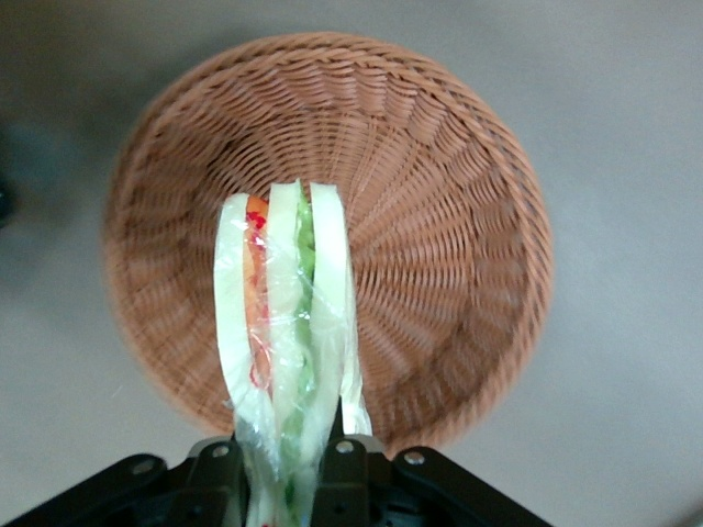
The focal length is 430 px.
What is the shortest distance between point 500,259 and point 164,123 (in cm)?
23.1

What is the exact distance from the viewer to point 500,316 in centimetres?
28.7

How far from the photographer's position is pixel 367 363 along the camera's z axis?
332 mm

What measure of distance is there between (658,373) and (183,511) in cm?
37.1

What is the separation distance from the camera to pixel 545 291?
0.26 m

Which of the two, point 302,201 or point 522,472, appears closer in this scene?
point 302,201

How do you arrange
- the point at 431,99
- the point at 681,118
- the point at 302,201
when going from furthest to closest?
the point at 681,118, the point at 431,99, the point at 302,201

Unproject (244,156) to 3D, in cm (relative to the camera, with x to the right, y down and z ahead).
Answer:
(-7.8, -7.9, 30.0)

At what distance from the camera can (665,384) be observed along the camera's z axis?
335 mm

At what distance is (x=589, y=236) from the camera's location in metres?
0.31

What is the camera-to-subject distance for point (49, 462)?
0.41 metres

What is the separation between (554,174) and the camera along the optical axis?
29.7 cm

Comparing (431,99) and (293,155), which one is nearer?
(431,99)

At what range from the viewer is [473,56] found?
0.921 ft

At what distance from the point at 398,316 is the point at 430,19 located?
0.20 metres

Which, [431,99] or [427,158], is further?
[427,158]

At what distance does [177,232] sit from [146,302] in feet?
0.18

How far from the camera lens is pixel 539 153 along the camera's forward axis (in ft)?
0.96

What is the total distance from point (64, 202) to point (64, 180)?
0.02 metres

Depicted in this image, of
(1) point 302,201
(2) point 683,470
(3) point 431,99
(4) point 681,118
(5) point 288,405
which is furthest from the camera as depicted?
(2) point 683,470

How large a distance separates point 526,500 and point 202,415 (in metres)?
0.29

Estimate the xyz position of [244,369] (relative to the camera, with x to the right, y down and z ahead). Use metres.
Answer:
(-0.034, 0.031, 0.130)

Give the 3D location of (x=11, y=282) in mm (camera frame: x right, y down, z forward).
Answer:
(-291, 12, 359)
